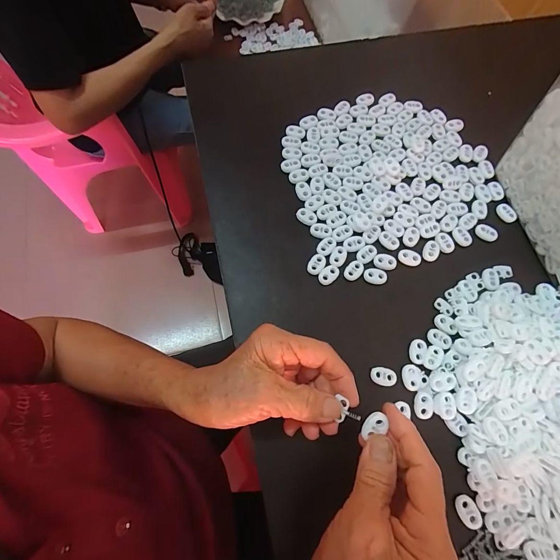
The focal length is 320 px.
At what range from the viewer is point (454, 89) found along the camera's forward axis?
0.47 meters

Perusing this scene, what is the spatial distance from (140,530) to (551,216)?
0.45m

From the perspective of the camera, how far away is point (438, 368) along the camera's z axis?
292mm

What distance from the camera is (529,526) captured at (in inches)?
9.95

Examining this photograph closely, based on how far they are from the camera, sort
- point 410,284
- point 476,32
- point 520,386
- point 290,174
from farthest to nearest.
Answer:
point 476,32 → point 290,174 → point 410,284 → point 520,386

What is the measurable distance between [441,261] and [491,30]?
0.37 m

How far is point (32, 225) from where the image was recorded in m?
1.36

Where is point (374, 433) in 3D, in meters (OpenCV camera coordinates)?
(0.066, 0.106, 0.224)

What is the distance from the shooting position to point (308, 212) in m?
0.34

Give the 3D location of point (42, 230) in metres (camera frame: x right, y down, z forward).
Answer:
(-0.999, -0.207, 1.364)

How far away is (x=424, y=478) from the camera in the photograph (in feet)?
0.63

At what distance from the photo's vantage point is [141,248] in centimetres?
114.8

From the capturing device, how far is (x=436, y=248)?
333 mm

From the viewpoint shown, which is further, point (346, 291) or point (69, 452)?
point (346, 291)

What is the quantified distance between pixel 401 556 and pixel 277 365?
0.12 meters

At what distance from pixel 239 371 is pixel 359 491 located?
10.4cm

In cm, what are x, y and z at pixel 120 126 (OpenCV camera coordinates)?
(-37.9, -36.6, 76.9)

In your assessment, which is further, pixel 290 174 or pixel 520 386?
pixel 290 174

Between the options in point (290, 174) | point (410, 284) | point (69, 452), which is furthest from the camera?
point (290, 174)

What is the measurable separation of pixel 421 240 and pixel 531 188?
4.61 inches

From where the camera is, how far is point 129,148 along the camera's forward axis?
838 millimetres

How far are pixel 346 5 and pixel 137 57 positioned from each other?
1.336 ft
